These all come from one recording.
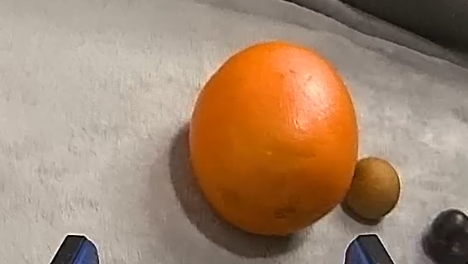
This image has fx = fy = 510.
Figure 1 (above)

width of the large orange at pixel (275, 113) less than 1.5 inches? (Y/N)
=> N
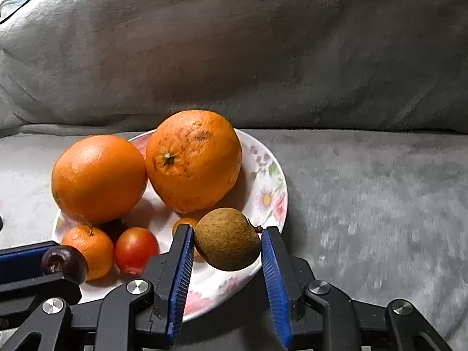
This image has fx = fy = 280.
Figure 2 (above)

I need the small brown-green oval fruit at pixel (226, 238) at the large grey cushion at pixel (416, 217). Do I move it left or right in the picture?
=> right
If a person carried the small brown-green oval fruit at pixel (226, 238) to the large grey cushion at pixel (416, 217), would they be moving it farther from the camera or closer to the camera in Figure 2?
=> farther
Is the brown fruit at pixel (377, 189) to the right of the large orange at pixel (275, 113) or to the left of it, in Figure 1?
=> right
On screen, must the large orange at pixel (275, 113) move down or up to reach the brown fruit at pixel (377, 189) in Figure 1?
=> down
